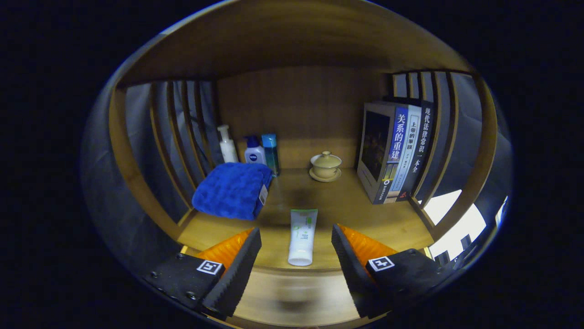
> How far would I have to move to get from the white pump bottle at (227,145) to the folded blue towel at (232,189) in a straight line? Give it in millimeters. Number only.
196
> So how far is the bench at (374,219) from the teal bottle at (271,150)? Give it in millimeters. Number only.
343
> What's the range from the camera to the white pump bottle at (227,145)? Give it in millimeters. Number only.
436
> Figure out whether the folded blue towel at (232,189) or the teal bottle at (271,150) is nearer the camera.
folded blue towel
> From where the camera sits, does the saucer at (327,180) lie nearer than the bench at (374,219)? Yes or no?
No
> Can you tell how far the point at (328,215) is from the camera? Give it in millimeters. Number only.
312
